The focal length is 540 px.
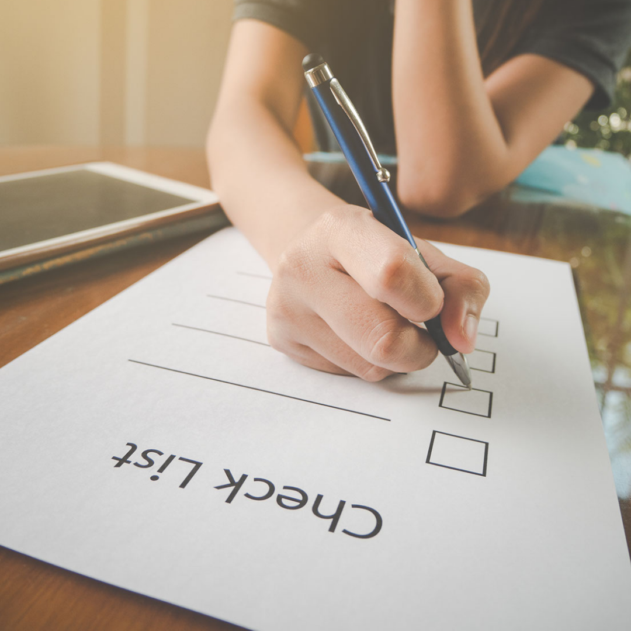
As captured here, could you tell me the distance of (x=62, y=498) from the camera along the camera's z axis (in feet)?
0.71

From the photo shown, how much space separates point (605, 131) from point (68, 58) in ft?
7.07

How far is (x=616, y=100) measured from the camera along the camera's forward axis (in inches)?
84.4

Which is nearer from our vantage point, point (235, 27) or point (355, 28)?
point (235, 27)

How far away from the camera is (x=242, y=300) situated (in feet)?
1.31

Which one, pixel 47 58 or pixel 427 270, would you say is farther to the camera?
pixel 47 58

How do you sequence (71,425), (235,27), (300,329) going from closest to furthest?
(71,425), (300,329), (235,27)

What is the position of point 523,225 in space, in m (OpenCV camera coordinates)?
(0.25, -0.11, 0.65)

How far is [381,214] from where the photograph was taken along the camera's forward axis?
29cm

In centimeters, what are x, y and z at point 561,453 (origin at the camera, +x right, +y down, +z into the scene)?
(12, 7, 26)

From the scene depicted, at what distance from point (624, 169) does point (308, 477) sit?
90cm

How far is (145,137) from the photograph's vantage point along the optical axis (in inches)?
91.7

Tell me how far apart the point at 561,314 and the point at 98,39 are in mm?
2142

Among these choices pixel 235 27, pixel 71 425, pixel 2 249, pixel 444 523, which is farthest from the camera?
pixel 235 27

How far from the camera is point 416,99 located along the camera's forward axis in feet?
1.94

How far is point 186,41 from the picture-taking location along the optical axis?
2312 mm

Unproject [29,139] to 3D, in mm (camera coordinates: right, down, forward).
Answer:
(-1091, -670, 2061)

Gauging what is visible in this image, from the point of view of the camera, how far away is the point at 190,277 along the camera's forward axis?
424 mm

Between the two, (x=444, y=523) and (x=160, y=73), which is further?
(x=160, y=73)

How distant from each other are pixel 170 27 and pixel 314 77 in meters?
2.32

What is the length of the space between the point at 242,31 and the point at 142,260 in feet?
1.32

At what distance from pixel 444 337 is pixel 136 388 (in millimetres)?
167

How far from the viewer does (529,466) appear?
0.83 ft
